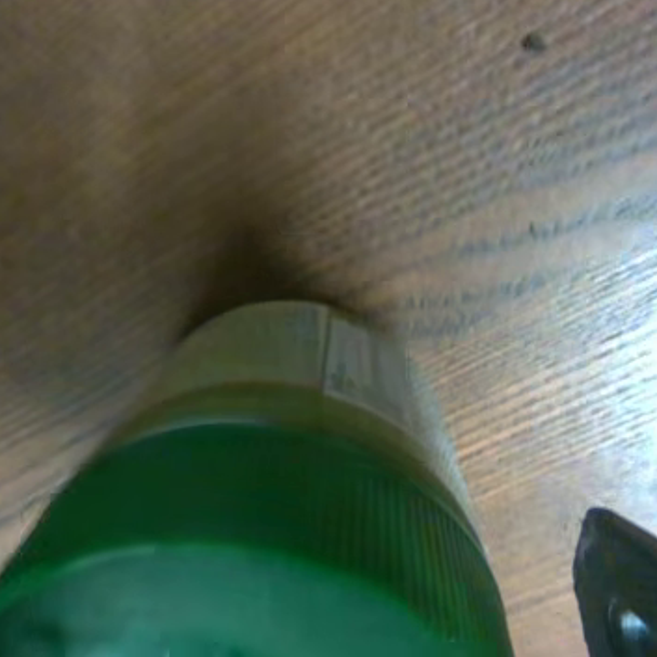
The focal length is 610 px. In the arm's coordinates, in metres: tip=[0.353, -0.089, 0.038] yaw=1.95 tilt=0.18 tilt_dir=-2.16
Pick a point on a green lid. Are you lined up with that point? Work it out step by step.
Green lid: pixel (250, 527)
Where the gripper would land: (305, 412)
Offset right in the picture ≈ 0.001 m
Offset up in the picture ≈ 0.026 m, after correcting for the viewing angle (in raw pixels, the point is below the landing spot)
Picture right, in the arm's axes = (cos(yaw), sin(yaw)) = (cos(1.95), sin(1.95)) = (-0.370, 0.929)
Picture up, in the arm's axes = (-sin(yaw), cos(yaw)) = (-0.929, -0.370)
Move = offset right * picture right + offset up * picture up = 0.001 * (-0.370, 0.929) + 0.026 * (-0.929, -0.370) = (-0.025, -0.009) m
Target = tip + move = (0.353, -0.089) + (-0.025, -0.009) = (0.328, -0.098) m
Distance to move = sqrt((-0.025)^2 + (-0.009)^2) = 0.027 m
Lined up (within 0.02 m)? 0.027 >= 0.02, so no
